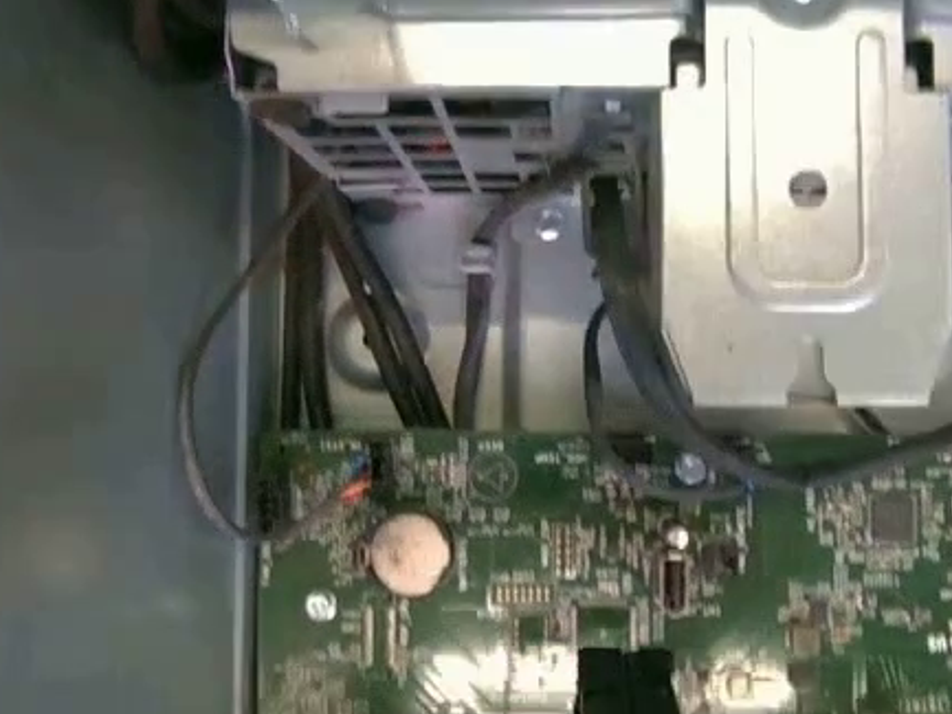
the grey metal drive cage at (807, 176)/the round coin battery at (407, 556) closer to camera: grey metal drive cage
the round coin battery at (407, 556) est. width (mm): 20
